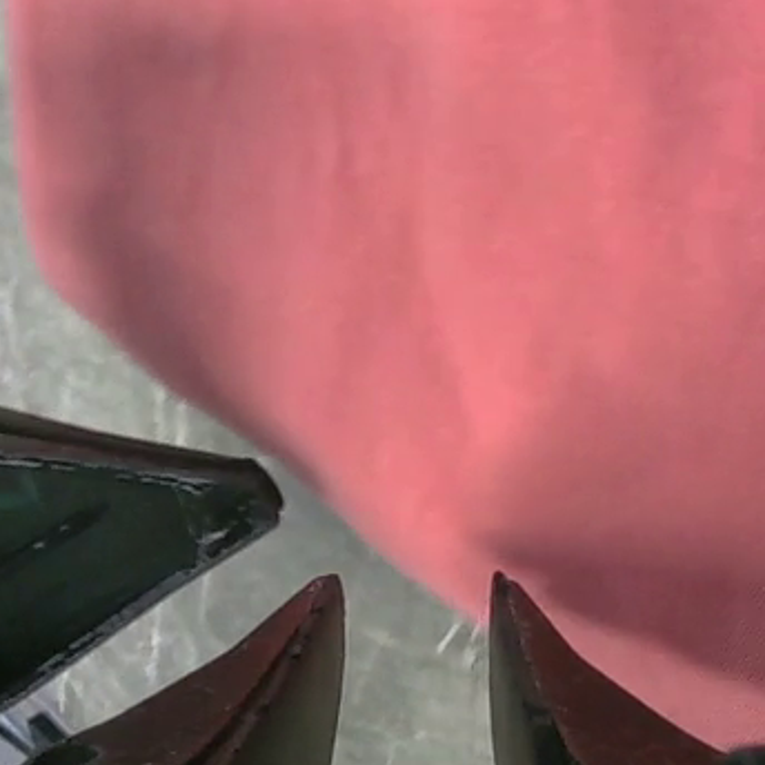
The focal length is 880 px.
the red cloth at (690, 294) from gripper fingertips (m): 0.07
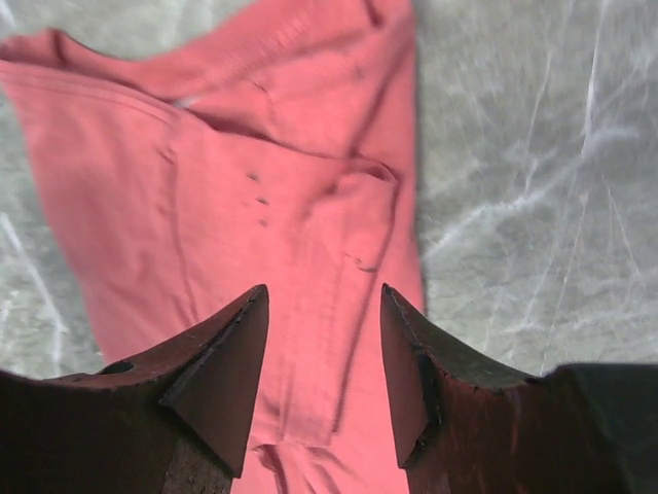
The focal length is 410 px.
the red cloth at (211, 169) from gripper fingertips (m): 0.12
